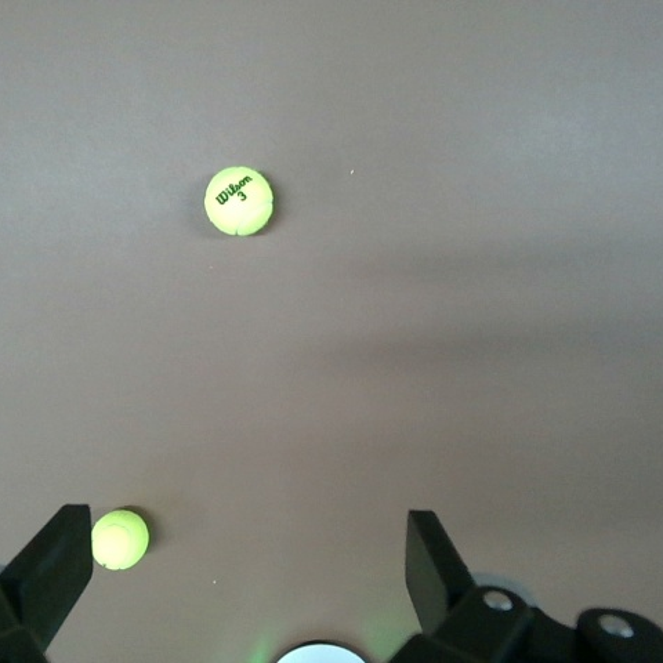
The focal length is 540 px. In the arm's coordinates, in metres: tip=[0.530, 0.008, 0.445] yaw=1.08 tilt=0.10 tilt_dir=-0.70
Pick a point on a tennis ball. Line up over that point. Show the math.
Tennis ball: pixel (238, 194)
Going straight down, the gripper lands at: (282, 317)
Error right in the image ≈ -0.038 m
Error up in the image ≈ 0.131 m
Image right, in the arm's axes = (cos(yaw), sin(yaw)) = (cos(1.08), sin(1.08)) = (0.471, 0.882)
Image up, in the arm's axes = (-sin(yaw), cos(yaw)) = (-0.882, 0.471)
Move = error right × image right + error up × image up = -0.038 × (0.471, 0.882) + 0.131 × (-0.882, 0.471) = (-0.133, 0.028) m
Target = tip + move = (0.530, 0.008) + (-0.133, 0.028) = (0.397, 0.036) m
Distance to move = √((-0.133)² + 0.028²) = 0.136 m
Lined up already (within 0.02 m)? 0.136 ≥ 0.02, so no
